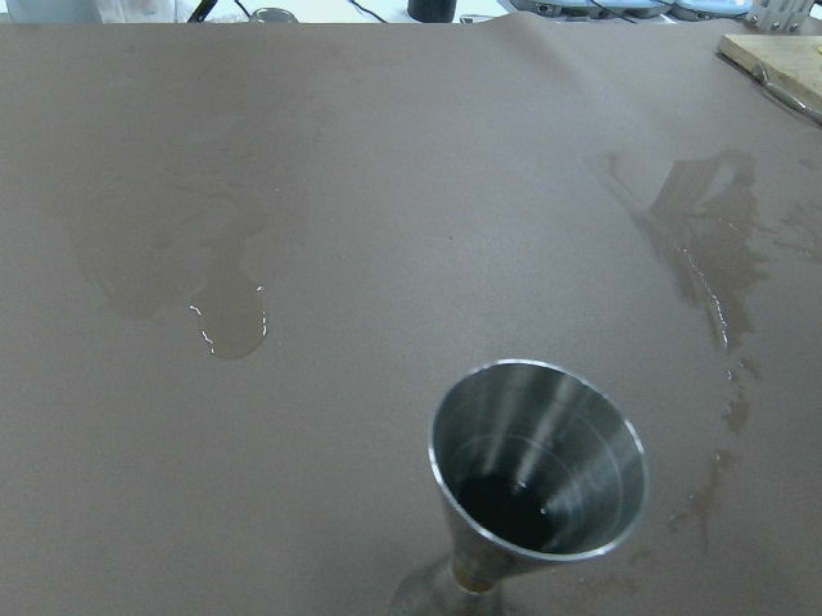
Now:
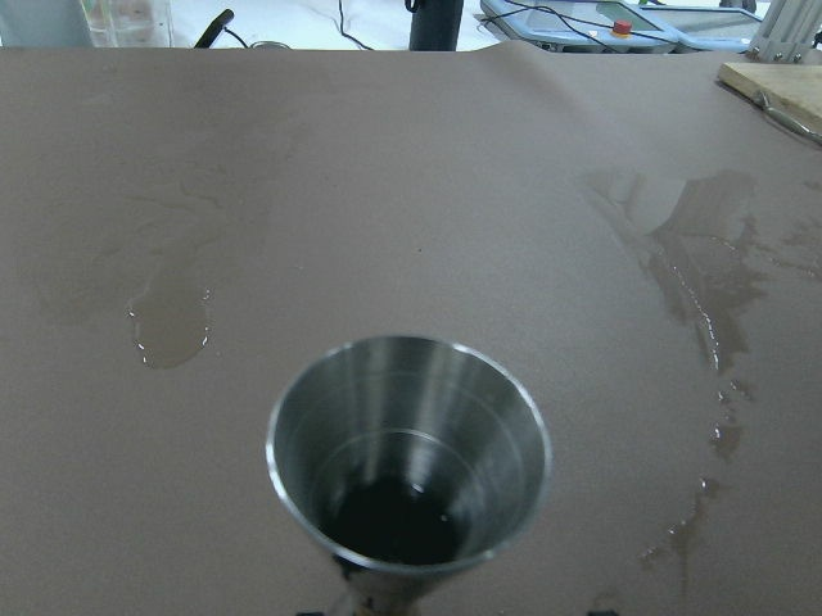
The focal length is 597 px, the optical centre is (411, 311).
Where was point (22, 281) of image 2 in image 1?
[85, 276]
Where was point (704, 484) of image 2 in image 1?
[718, 456]
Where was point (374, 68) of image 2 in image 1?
[385, 44]
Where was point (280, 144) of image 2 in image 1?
[306, 128]
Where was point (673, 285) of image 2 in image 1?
[684, 268]
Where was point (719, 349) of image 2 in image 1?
[728, 330]
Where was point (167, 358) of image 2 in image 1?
[234, 350]
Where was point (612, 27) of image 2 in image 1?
out of view
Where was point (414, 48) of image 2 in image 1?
[412, 10]
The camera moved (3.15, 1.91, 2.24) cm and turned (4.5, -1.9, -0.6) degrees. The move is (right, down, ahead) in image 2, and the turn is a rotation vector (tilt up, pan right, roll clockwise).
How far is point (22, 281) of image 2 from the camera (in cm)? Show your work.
Same point in image 1: (85, 276)
Lens distortion: small
With the camera's turn undone = (85, 276) rotated by (-4.5, 1.9, 0.6) degrees = (111, 320)
Shift in x = 111 - 22 = 89 px
Pixels from centre = 111 - 411 = -300 px
Depth = (focal length * move right - pixels from centre * move ahead) / shift = (597 * 3.15 - (-300) * 2.24) / 89 = (1880.55 - (-672)) / 89 = 2552.55 / 89 = 28.7 cm
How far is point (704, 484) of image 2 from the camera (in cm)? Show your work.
Same point in image 1: (718, 456)
Lens distortion: small
With the camera's turn undone = (718, 456) rotated by (-4.5, 1.9, 0.6) degrees = (749, 513)
Shift in x = 749 - 704 = 45 px
Pixels from centre = 749 - 411 = 338 px
Depth = (focal length * move right - pixels from centre * move ahead) / shift = (597 * 3.15 - 338 * 2.24) / 45 = (1880.55 - 757.12) / 45 = 1123.43 / 45 = 25.0 cm
